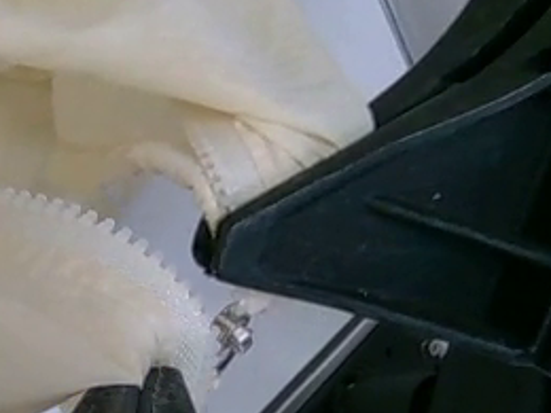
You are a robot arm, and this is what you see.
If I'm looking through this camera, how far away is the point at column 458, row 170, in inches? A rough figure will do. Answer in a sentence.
The point at column 458, row 170 appears at a camera distance of 7 inches.
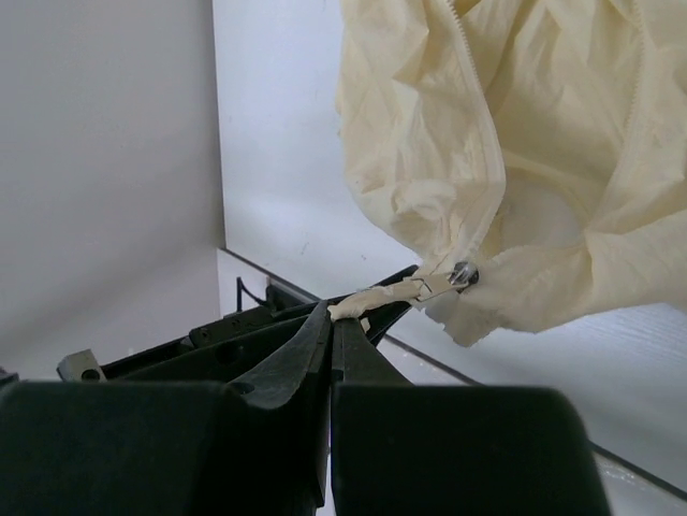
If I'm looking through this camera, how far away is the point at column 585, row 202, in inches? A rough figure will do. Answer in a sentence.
The point at column 585, row 202 appears at a camera distance of 12 inches.
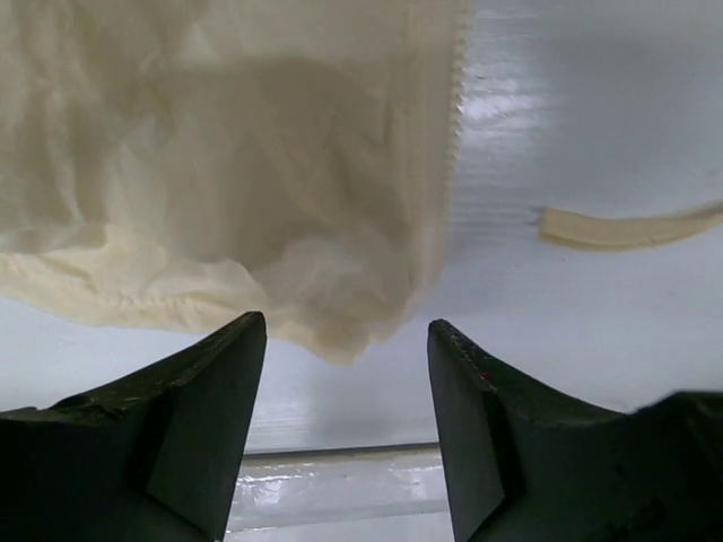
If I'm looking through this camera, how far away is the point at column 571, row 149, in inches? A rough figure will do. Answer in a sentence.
The point at column 571, row 149 appears at a camera distance of 5 inches.
